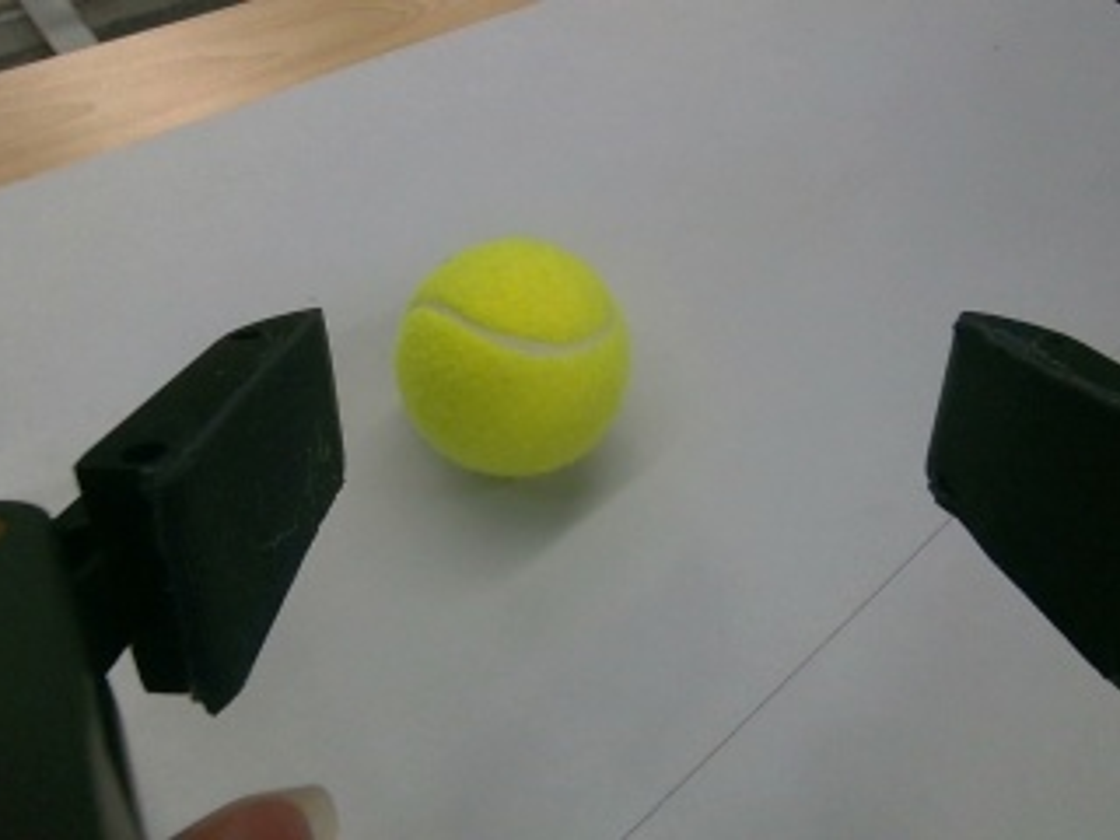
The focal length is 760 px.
**open gripper how much for the yellow tennis ball?**
About 0.061 meters.

**I want to know how far the yellow tennis ball is from the camera.**
About 0.188 meters.

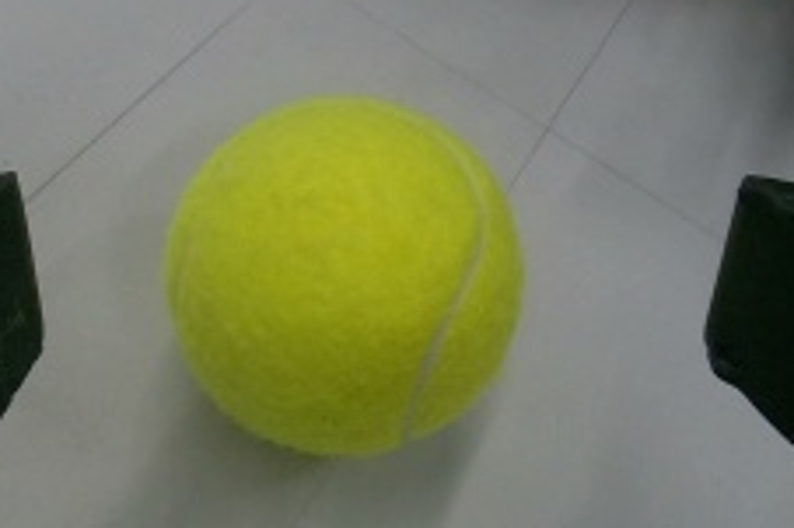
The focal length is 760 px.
**open gripper how much for the ball?**
About 0.062 meters.

**I want to know how far the ball is from the camera.**
About 0.116 meters.

